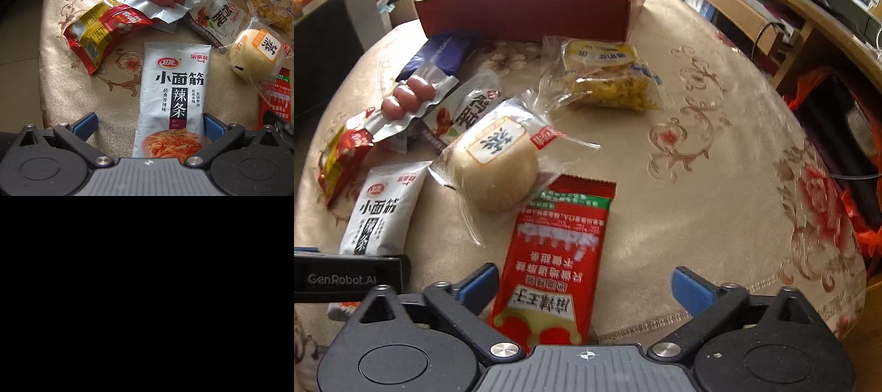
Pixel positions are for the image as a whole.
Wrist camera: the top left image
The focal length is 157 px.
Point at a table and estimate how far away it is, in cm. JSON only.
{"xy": [61, 91], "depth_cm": 15.1}
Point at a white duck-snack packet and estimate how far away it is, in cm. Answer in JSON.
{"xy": [219, 18], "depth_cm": 17.0}
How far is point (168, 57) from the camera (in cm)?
14.9
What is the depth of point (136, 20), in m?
0.152
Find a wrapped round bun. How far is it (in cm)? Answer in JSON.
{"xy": [254, 53], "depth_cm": 12.7}
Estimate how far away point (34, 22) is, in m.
0.496
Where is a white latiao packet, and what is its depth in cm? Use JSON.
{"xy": [174, 91], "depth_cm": 13.5}
